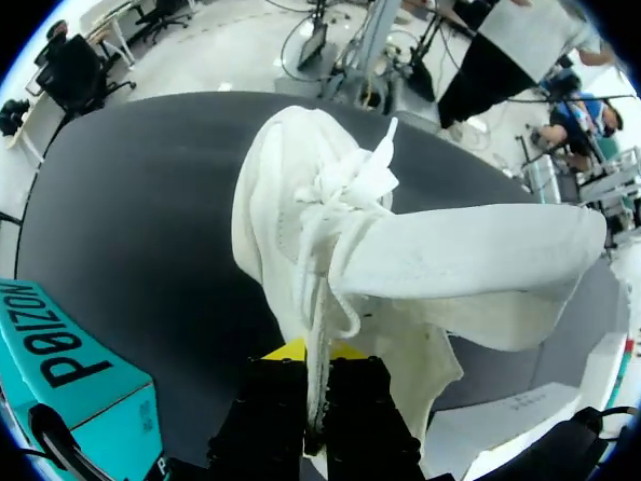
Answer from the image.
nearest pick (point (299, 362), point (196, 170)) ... Point (299, 362)
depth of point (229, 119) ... 25.0 cm
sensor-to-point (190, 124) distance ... 24.5 cm
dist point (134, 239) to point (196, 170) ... 11.5 cm
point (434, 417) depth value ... 19.0 cm
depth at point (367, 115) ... 26.7 cm
